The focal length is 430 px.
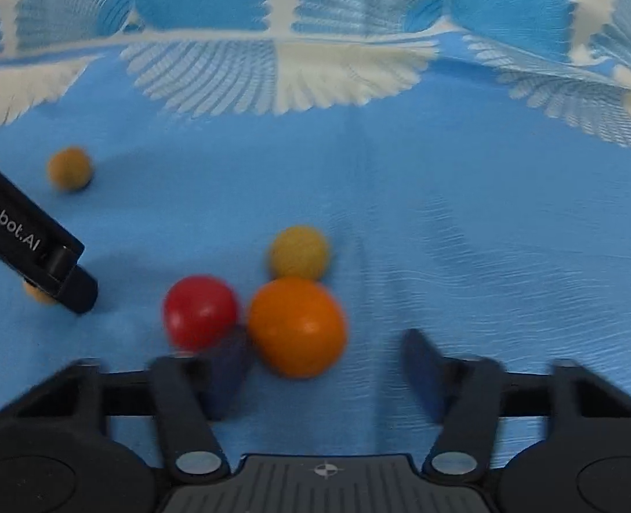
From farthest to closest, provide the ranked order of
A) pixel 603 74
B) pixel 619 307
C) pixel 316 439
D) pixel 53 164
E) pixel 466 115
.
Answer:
pixel 603 74 > pixel 466 115 > pixel 53 164 > pixel 619 307 > pixel 316 439

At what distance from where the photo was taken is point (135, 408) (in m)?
0.086

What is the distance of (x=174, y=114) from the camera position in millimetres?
275

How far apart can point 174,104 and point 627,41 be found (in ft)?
1.425

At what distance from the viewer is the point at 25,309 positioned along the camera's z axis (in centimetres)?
17.2

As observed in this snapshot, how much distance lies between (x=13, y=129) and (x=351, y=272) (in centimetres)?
29.7

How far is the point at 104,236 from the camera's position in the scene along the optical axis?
202 mm

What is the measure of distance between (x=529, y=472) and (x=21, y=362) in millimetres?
188

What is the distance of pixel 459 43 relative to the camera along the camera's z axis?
316 millimetres

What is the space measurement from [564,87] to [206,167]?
0.946 ft

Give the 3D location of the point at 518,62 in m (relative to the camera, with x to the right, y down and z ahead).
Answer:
(0.166, -0.158, 0.303)

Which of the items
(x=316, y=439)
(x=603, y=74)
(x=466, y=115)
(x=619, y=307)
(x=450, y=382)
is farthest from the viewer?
(x=603, y=74)

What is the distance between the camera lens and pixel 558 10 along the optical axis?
12.05 inches

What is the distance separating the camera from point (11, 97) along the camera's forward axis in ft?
1.013

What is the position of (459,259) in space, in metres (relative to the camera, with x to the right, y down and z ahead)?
(0.064, 0.001, 0.186)

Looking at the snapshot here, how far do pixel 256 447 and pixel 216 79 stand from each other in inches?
10.43

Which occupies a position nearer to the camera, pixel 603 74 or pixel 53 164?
pixel 53 164

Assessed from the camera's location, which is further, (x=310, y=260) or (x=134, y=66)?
(x=134, y=66)

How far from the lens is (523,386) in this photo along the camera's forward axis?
0.082 metres

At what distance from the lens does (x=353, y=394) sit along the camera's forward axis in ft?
0.486

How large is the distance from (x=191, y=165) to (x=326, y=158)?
7.7 cm

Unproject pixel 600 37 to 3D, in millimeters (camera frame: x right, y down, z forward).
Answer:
(278, -211, 317)

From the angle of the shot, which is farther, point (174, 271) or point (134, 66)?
point (134, 66)
